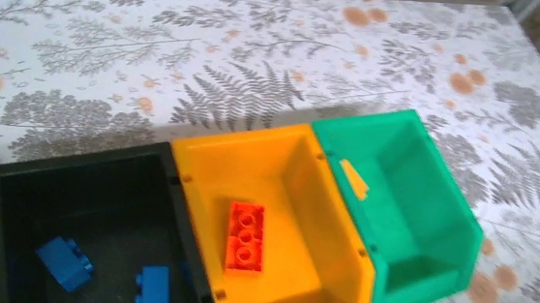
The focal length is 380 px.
<question>Which direction, right or left, gets the black bin at pixel [85, 200] over to the red brick at pixel [243, 237]?</question>
<answer>right</answer>
<question>Please state how far the orange bin at pixel [298, 162] has to travel left/right, up/down and forward/back, in directions relative to the camera, to get to the red brick at pixel [243, 237].</question>
<answer>1.9 inches left, 2.7 inches down, 0.5 inches back</answer>
<question>Is the red brick at pixel [243, 237] wider than what fits between fingers that open to 0.57 inches?</question>
<answer>yes</answer>
